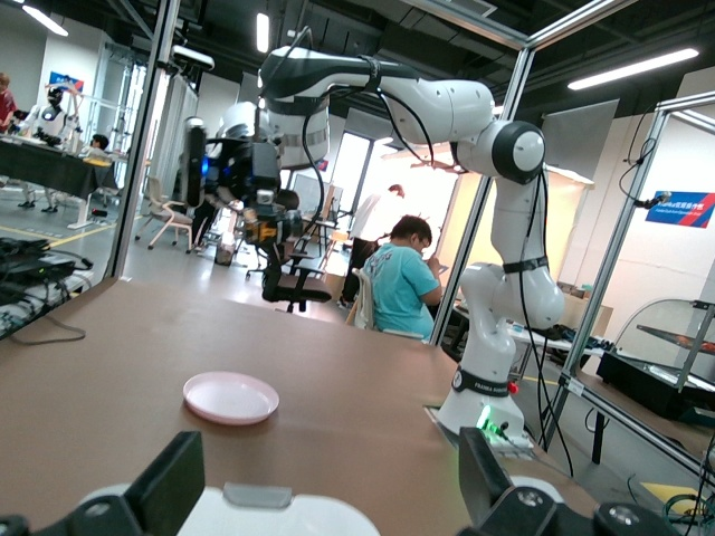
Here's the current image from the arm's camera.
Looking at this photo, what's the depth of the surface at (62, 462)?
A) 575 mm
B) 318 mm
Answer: A
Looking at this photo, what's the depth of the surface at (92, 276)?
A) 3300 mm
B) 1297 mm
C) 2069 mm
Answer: B
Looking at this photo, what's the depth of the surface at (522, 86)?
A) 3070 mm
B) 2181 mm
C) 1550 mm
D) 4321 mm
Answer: C
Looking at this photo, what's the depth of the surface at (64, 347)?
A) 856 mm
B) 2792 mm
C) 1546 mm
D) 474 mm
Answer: A
